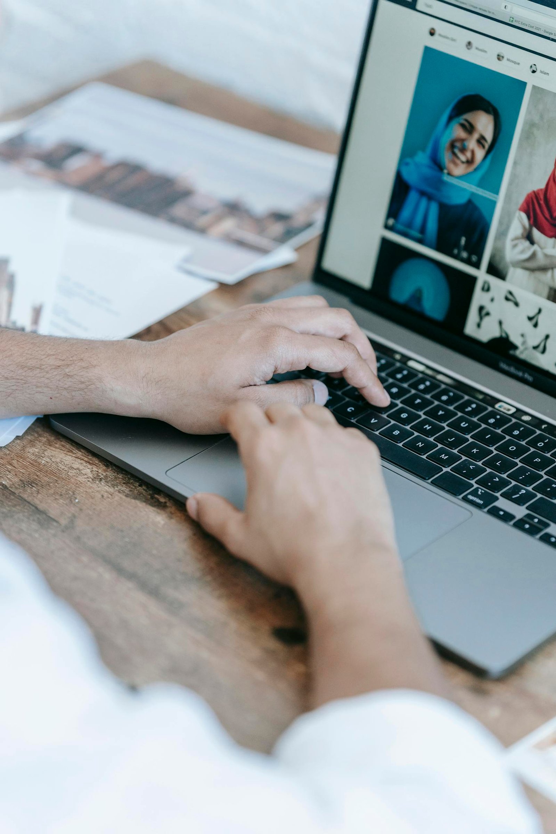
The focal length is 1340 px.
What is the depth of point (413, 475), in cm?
85.8
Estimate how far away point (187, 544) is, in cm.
80.7
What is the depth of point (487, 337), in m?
0.97
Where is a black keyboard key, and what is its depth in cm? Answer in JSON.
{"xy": [401, 455], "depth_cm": 87.1}
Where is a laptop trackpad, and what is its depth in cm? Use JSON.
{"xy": [404, 495], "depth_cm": 84.2}
